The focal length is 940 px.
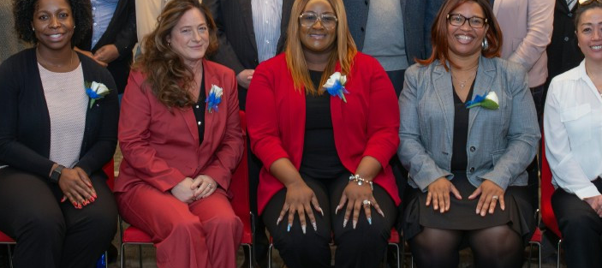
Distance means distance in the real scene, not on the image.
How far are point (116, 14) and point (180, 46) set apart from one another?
0.90m

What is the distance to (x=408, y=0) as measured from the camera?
453cm

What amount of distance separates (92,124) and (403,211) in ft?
4.41

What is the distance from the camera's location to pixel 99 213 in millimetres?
3722

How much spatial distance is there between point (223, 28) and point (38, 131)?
3.59ft

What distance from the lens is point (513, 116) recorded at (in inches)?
154

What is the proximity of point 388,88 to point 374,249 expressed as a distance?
27.4 inches

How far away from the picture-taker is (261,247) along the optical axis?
4691 mm

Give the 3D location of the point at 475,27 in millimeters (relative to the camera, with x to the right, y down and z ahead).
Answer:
(713, -434, 3843)

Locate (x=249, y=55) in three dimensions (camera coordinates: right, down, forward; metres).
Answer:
(-0.24, -0.38, 4.47)

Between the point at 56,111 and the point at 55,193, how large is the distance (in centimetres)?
34

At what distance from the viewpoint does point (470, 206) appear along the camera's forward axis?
371 cm

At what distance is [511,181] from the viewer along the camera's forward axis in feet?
12.6

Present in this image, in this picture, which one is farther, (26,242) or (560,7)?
(560,7)

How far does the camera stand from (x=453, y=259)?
12.1 feet

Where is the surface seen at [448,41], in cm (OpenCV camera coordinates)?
(61, -38, 391)

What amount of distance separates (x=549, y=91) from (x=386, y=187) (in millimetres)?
786

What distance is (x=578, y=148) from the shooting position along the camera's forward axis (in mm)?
3824

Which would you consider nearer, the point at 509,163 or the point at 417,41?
the point at 509,163

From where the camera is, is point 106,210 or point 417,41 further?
point 417,41

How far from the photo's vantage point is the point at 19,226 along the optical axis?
11.7ft
